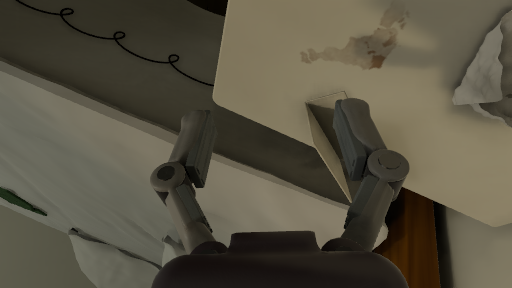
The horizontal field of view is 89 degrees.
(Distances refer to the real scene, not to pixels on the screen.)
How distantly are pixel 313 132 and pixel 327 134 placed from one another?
0.066 meters

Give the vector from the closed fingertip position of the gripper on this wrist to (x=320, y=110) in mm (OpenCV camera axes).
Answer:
(61, -27, 158)

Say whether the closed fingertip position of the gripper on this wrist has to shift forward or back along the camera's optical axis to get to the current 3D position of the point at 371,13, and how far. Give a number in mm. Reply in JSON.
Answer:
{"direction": "forward", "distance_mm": 75}

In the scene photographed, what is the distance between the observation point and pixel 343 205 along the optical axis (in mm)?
353

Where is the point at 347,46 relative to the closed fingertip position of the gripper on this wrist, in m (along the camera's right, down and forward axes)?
(0.069, -0.073, 0.099)

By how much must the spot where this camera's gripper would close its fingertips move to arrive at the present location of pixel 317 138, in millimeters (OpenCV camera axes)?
(51, 4, 129)

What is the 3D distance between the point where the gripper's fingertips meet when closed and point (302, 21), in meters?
0.136

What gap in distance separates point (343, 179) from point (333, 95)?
3.71 inches

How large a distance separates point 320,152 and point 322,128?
71 millimetres

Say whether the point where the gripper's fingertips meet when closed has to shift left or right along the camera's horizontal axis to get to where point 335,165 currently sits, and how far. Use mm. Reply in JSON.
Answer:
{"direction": "right", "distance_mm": 77}

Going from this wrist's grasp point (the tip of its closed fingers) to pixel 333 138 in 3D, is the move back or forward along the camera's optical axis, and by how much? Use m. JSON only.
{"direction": "forward", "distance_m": 0.184}

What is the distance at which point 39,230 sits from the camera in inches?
96.55

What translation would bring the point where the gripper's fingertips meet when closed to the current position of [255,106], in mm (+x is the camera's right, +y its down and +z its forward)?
(-8, -35, 189)

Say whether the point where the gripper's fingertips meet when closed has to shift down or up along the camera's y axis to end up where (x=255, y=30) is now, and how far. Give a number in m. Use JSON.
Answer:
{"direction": "up", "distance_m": 0.093}

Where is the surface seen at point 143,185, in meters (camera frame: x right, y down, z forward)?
(-0.212, 0.078, 0.493)

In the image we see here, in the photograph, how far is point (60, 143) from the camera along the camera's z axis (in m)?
0.460

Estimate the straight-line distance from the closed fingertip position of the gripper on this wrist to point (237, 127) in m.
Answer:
0.317

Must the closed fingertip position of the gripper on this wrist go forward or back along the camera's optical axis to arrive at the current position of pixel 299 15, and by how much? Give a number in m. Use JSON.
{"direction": "forward", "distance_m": 0.093}

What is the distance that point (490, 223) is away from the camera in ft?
1.083

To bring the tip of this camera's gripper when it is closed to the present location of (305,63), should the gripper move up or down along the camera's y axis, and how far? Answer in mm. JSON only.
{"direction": "up", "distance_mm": 66}
